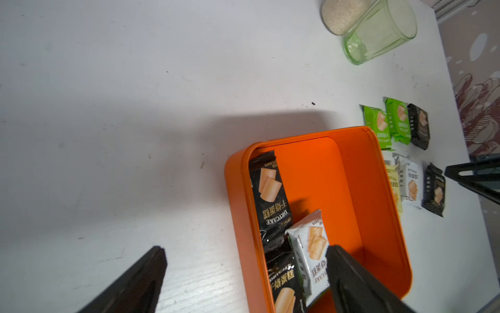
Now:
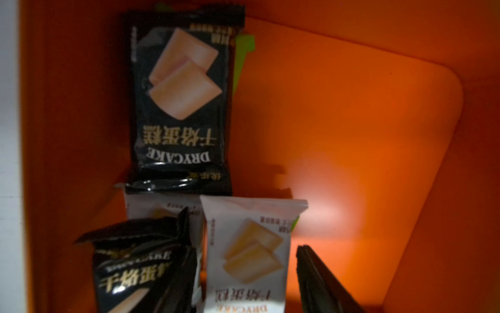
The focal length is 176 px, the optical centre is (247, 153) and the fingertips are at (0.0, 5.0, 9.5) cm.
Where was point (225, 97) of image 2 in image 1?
[282, 185]
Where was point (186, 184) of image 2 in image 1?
[281, 229]
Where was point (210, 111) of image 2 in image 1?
[281, 193]
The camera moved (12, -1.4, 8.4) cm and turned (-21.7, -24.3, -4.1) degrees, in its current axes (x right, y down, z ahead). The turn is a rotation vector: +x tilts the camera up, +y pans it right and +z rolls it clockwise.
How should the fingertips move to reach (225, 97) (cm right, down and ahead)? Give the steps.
In image 1: (282, 185)
Lens distortion: small
With the camera's turn undone = (282, 185) rotated by (21.7, 24.3, 4.1) degrees = (373, 122)
Parallax in x = 373 - 225 = 148 px
Pixels from centre = 373 - 247 = 126 px
Depth = (focal length * move right - pixels from centre * move ahead) / parallax = (176 * 12 - 126 * 8.4) / 148 = (2112 - 1058.4) / 148 = 1053.6 / 148 = 7.1 cm
Right of the camera ≈ -0.9 cm
Down from the camera ≈ -2.1 cm
From the fingertips = (right, down, depth) - fingertips = (-0.9, -2.1, 7.1) - (0.0, 5.0, 9.5) = (-0.9, -7.1, -2.4) cm
Would closing now pinch that exact spot? no
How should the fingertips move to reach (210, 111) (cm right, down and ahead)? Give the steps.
In image 1: (281, 193)
Lens distortion: small
With the camera's turn undone = (281, 193) rotated by (21.7, 24.3, 4.1) degrees = (369, 131)
Parallax in x = 369 - 210 = 159 px
Pixels from centre = 369 - 247 = 122 px
Depth = (focal length * move right - pixels from centre * move ahead) / parallax = (176 * 12 - 122 * 8.4) / 159 = (2112 - 1024.8) / 159 = 1087.2 / 159 = 6.8 cm
Right of the camera = (x - centre x) * depth / focal length = (210 - 247) * 6.8 / 176 = -1.4 cm
Down from the camera = (y - centre y) * depth / focal length = (111 - 153) * 6.8 / 176 = -1.6 cm
From the fingertips = (right, down, depth) - fingertips = (-1.4, -1.6, 6.8) - (0.0, 5.0, 9.5) = (-1.4, -6.6, -2.7) cm
Would closing now pinch that exact spot? no
